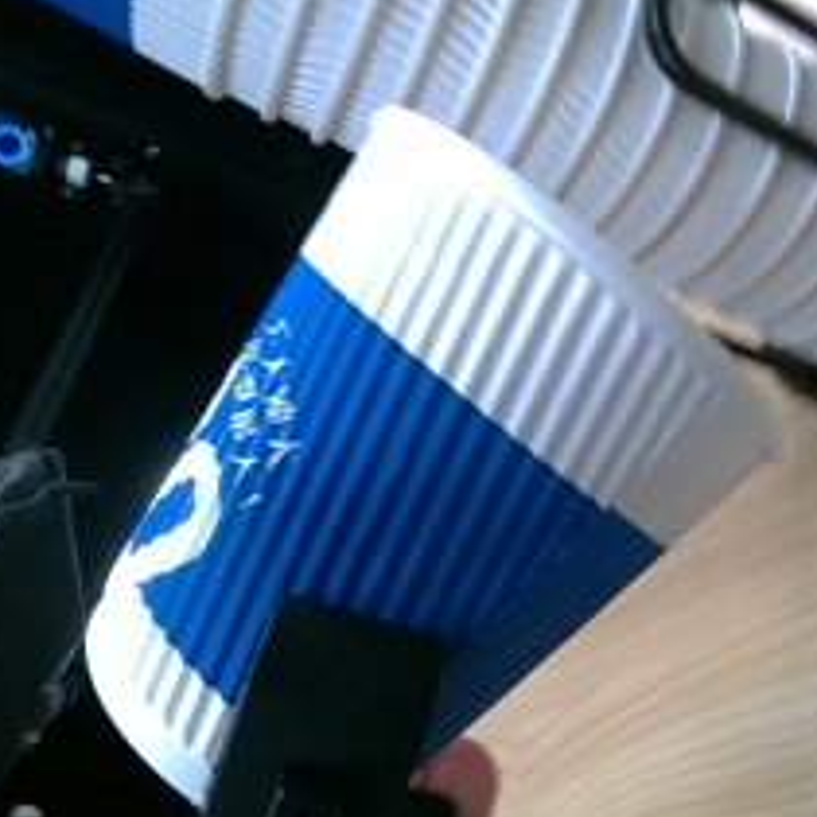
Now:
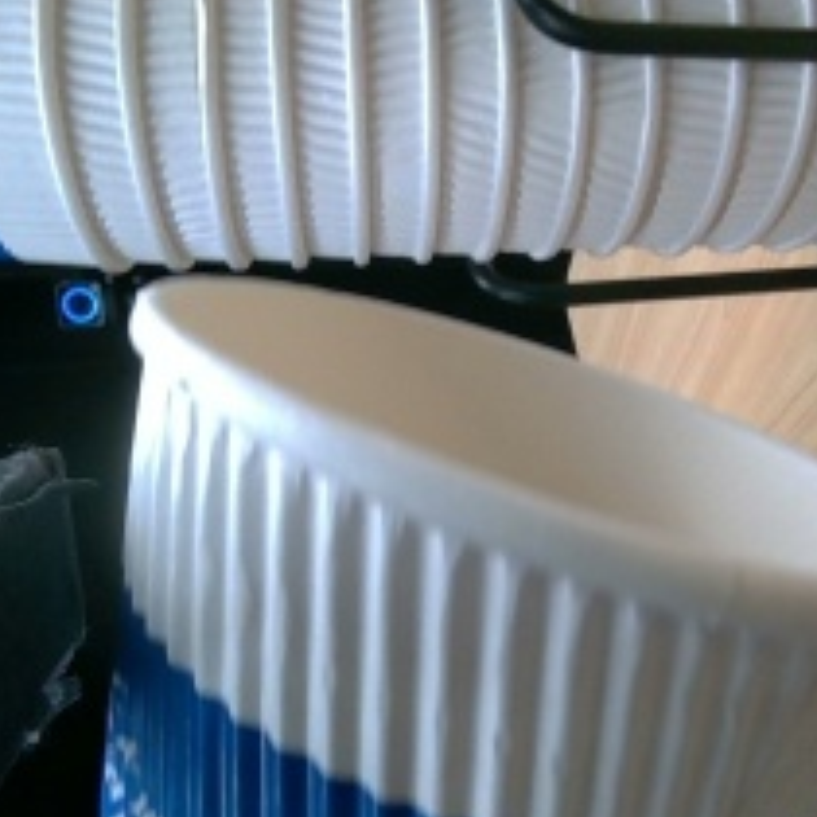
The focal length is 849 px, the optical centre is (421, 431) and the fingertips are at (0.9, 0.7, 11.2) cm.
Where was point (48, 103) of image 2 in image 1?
out of view
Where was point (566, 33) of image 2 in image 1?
[672, 68]
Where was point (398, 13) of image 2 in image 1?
out of view
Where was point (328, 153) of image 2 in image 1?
[451, 77]
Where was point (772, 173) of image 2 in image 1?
[760, 253]
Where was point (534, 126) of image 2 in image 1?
[614, 132]
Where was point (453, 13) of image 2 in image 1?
[592, 15]
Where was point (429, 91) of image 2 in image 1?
[551, 66]
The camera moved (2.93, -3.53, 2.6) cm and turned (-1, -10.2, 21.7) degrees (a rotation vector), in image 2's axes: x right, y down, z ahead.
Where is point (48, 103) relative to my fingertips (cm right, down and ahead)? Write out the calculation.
Match in image 1: out of view, so can't triangulate
Depth: about 16.9 cm
Right of the camera = (x - centre x) * depth / focal length = (48 - 421) * 16.9 / 849 = -7.4 cm
Down from the camera = (y - centre y) * depth / focal length = (103 - 431) * 16.9 / 849 = -6.5 cm
Offset = (right, down, depth) - fingertips = (-7.4, -6.5, 16.9) - (0.9, 0.7, 11.2) = (-8.3, -7.2, 5.7) cm
Between the fingers? no
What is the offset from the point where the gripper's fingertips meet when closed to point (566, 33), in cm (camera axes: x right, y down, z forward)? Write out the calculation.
Match in image 1: (672, 68)
Lens distortion: small
Corrected for the turn = (672, 68) rotated by (1, 10.2, -21.7) degrees = (676, -71)
Disparity in x = 676 - 566 = 110 px
Pixels from centre = 676 - 421 = 255 px
Depth = (focal length * move right - pixels from centre * move ahead) / disparity = (849 * 2.93 - 255 * 2.6) / 110 = (2487.57 - 663) / 110 = 1824.57 / 110 = 16.6 cm
Right of the camera = (x - centre x) * depth / focal length = (566 - 421) * 16.6 / 849 = 2.8 cm
Down from the camera = (y - centre y) * depth / focal length = (33 - 431) * 16.6 / 849 = -7.8 cm
Offset = (right, down, depth) - fingertips = (2.8, -7.8, 16.6) - (0.9, 0.7, 11.2) = (1.9, -8.5, 5.4) cm
Between the fingers? no
